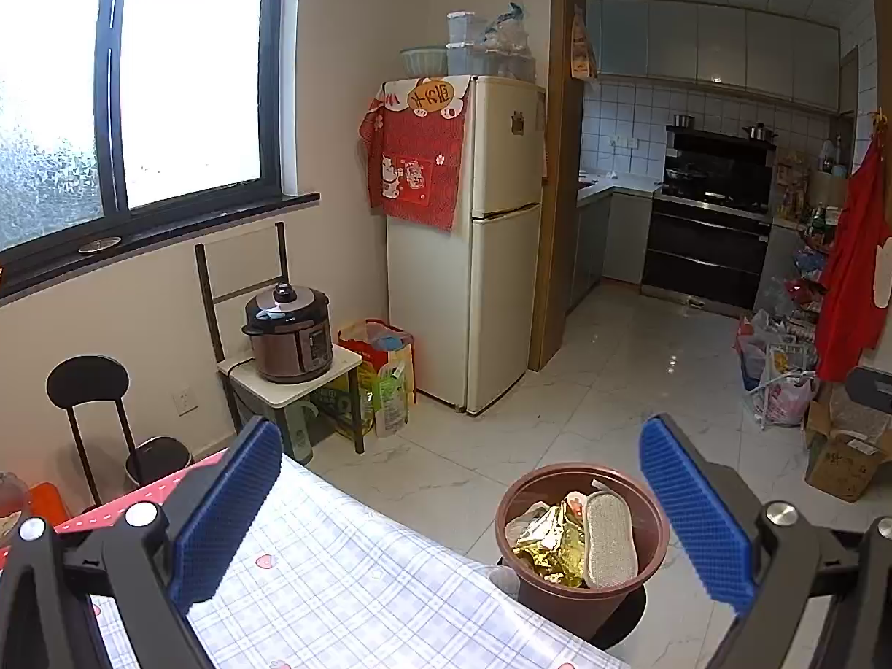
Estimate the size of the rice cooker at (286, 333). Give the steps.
Actual span ~ 31.4 cm
Endpoints: (282, 282), (291, 383)
Apparent span = sqrt((291 - 282)**2 + (383 - 282)**2) = 101 px
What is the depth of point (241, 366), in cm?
141.3
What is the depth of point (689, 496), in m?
0.086
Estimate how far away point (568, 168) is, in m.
1.986
